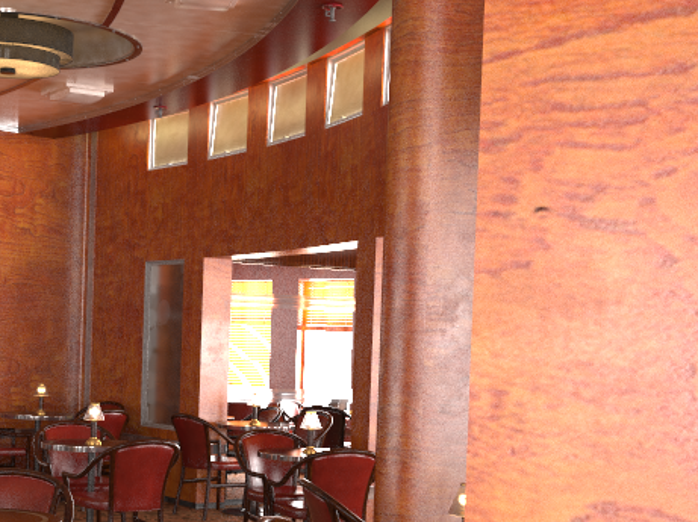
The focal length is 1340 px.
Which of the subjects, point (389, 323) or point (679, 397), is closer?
point (679, 397)

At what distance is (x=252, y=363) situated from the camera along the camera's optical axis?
11304 mm

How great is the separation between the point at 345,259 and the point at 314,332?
0.72 meters

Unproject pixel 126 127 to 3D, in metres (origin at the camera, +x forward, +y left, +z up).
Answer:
(12.03, 1.99, 1.19)

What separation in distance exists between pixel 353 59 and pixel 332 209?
0.98 meters

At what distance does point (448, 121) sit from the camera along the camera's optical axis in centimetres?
502

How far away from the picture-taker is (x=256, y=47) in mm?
8188

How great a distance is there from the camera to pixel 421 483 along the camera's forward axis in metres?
4.94

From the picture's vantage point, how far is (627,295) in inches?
53.3

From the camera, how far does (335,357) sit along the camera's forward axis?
11805 mm

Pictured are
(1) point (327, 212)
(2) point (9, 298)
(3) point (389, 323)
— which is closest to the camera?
(3) point (389, 323)

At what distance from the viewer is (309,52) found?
326 inches

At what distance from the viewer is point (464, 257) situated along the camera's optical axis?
16.4ft

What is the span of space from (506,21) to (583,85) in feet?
0.34

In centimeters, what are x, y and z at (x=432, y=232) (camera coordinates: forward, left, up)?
(500, -30, 10)

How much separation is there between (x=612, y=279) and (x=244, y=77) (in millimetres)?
7924

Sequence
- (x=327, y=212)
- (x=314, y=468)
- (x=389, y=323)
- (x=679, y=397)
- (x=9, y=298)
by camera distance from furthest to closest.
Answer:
(x=9, y=298), (x=327, y=212), (x=314, y=468), (x=389, y=323), (x=679, y=397)

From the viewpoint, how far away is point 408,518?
4.95 meters

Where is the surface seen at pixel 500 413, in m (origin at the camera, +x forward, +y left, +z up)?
(1.38, -0.16, -0.16)

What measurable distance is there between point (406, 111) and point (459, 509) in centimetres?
158

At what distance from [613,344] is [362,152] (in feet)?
23.8

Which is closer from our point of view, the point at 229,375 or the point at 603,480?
the point at 603,480
